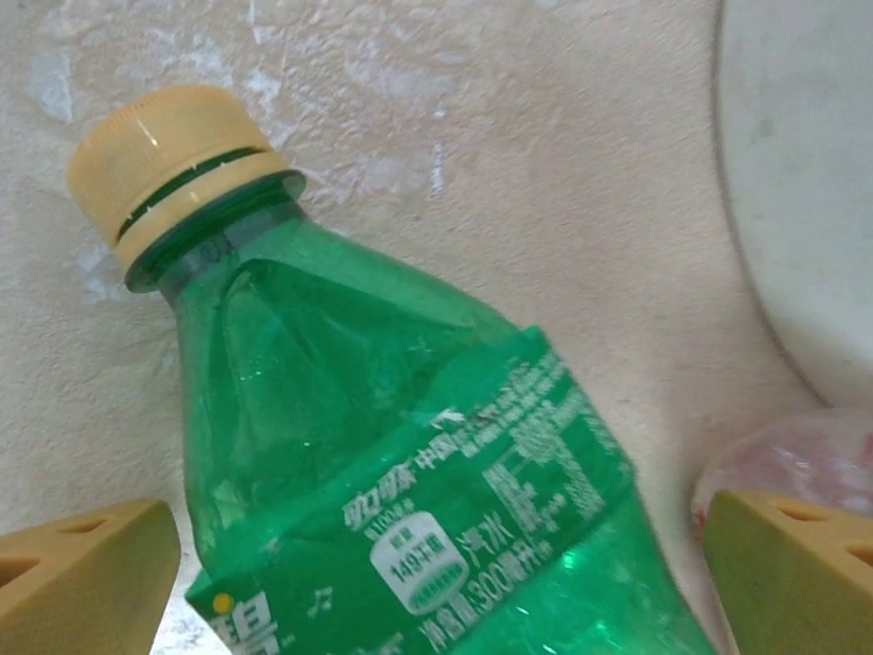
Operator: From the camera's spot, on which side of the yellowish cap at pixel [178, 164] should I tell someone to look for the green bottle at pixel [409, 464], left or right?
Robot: right
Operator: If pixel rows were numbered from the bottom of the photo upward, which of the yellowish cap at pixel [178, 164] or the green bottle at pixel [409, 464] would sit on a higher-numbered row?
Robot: the yellowish cap
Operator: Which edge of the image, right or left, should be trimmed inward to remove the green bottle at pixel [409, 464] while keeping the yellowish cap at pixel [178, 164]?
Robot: right
